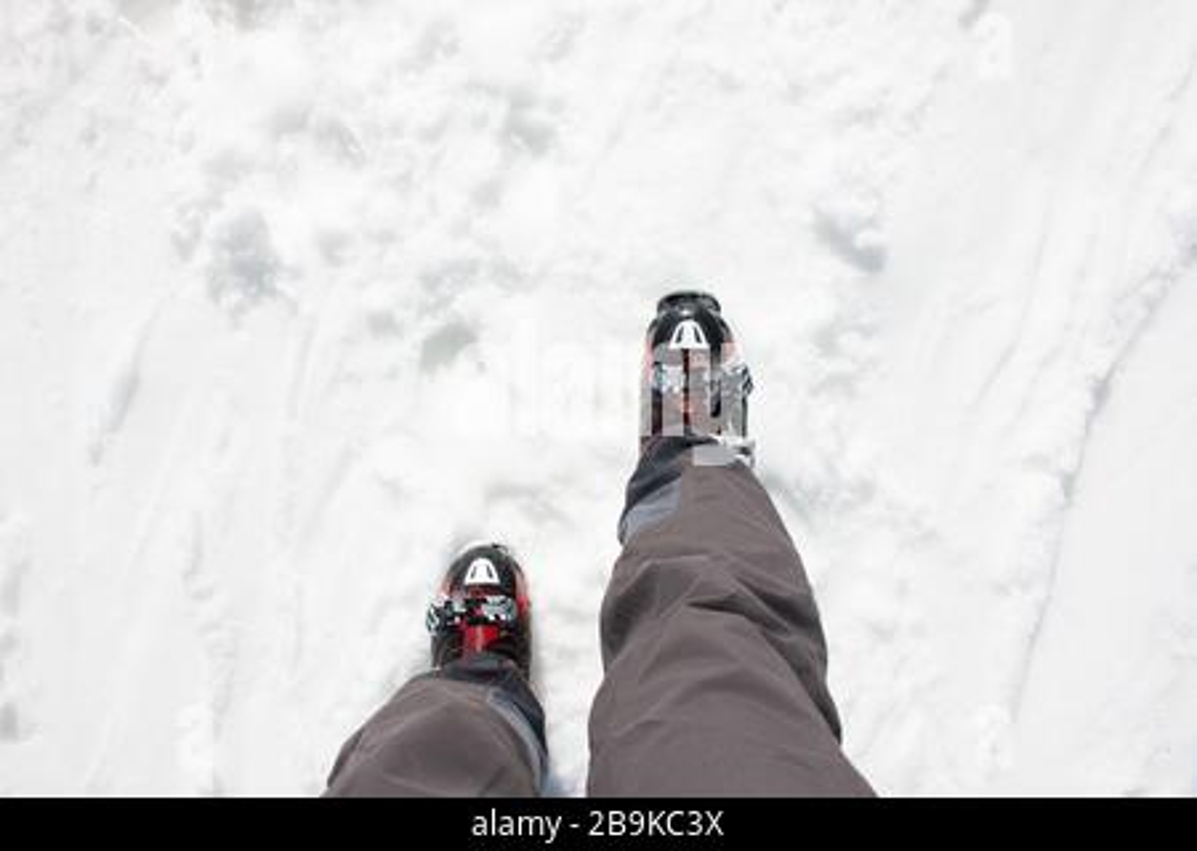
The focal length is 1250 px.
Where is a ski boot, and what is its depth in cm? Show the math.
Position in the image: (695, 376)
Edges: (676, 293), (711, 442)
Apparent span = √((711 − 676)² + (442 − 293)²) = 153 px
Physical span ≈ 16.6 cm
Depth = focal length × physical span / apparent span = 1250 × 16.6 / 153 = 135.6 cm
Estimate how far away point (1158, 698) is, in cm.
131.2
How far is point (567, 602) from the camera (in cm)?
138.8
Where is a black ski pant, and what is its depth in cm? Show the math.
Position in the image: (663, 668)
Edges: (328, 791), (812, 599)
Apparent span = √((812 − 328)² + (791 − 599)²) = 521 px
Physical span ≈ 44.1 cm
Depth = focal length × physical span / apparent span = 1250 × 44.1 / 521 = 105.8 cm
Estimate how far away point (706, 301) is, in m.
1.37
